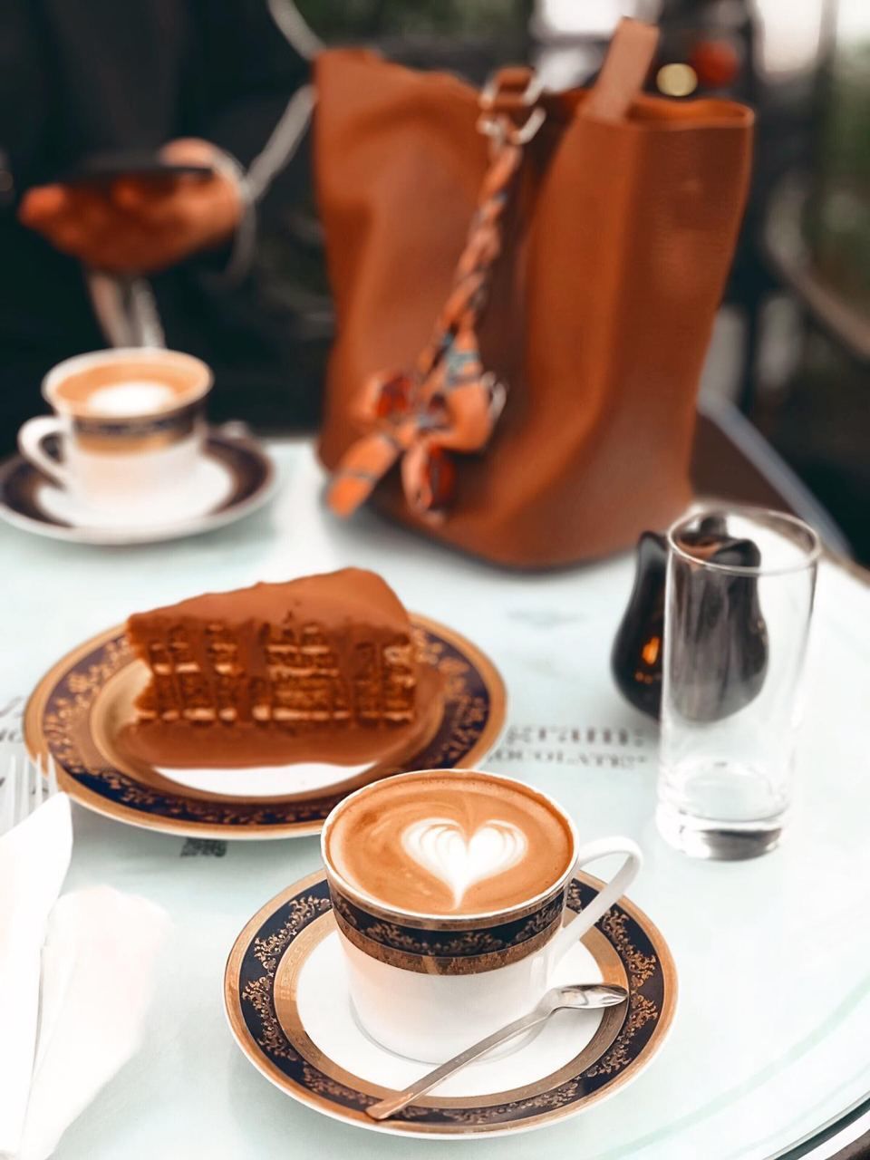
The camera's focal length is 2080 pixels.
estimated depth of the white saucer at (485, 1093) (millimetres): 662
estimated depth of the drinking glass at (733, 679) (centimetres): 83
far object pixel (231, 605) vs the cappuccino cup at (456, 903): pixel (231, 605)
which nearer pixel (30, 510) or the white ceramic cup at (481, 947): white ceramic cup at (481, 947)
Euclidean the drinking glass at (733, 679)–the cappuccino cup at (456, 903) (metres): 0.20
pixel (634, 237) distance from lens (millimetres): 950
